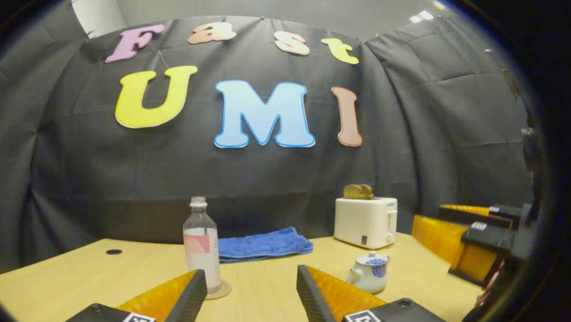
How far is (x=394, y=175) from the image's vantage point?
0.87 m

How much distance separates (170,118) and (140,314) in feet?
2.41

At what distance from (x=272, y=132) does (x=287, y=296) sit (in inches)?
23.52

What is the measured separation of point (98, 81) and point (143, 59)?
0.840 ft

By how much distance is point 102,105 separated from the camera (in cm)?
54.0

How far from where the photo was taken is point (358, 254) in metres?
0.49

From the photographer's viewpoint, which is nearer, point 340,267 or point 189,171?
point 340,267

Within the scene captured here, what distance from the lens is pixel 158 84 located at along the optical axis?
0.64 meters

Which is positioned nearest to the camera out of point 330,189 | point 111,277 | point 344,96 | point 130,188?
point 111,277

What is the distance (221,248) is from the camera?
1.631 feet

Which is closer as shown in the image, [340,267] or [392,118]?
[340,267]

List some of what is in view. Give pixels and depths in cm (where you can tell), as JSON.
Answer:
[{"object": "clear plastic bottle", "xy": [201, 242]}, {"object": "round tan coaster", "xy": [220, 292], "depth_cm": 28.4}]

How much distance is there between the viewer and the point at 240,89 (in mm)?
718

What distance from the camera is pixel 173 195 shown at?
0.58 m

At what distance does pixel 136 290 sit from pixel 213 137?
0.58 m

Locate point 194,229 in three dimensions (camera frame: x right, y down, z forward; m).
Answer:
(-0.151, 0.129, 0.288)

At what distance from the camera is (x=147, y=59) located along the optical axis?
2.129ft

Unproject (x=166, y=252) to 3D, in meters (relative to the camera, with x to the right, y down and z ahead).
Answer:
(-0.370, 0.326, 0.480)
